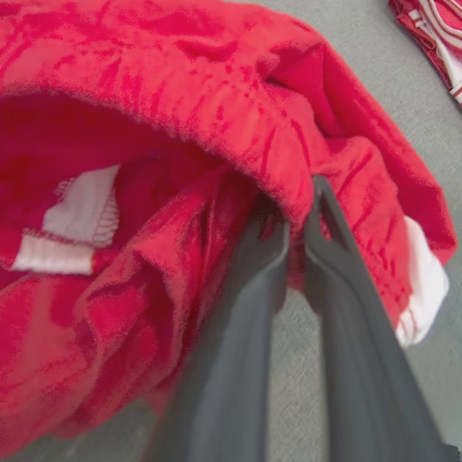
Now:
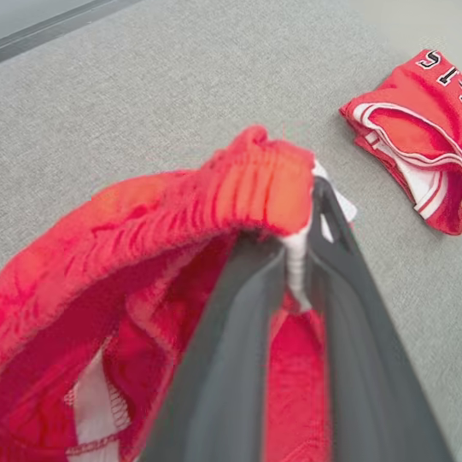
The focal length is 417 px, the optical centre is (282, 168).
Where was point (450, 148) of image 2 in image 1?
out of view
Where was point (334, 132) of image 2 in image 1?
[377, 8]
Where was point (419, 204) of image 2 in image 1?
[455, 88]
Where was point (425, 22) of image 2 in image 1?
hidden
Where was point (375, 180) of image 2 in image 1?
[414, 58]
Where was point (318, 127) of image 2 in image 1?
out of view
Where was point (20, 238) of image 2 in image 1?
out of view
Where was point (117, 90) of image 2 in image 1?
out of view
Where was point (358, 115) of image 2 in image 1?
out of view
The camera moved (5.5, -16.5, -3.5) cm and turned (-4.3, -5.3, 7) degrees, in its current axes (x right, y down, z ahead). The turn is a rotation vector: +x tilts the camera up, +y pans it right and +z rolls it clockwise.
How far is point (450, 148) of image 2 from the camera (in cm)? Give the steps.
Same point in image 1: out of view, so can't triangulate
Depth by eye ≈ 43.4 cm
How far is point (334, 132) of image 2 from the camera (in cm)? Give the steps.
Same point in image 1: (377, 8)
Lens distortion: small
Corrected for the turn = (377, 8) rotated by (4.3, 5.3, -7) degrees = (399, -47)
Disparity in y = -47 − 132 = -179 px
Pixels from centre = -47 − 168 = -215 px
Depth = (focal length × move down − pixels from centre × move ahead) ÷ disparity = (417 × (-16.5) − (-215) × (-3.5)) ÷ (-179) = (-6880.5 − 752.5) ÷ (-179) = -7633 ÷ (-179) = 42.6 cm
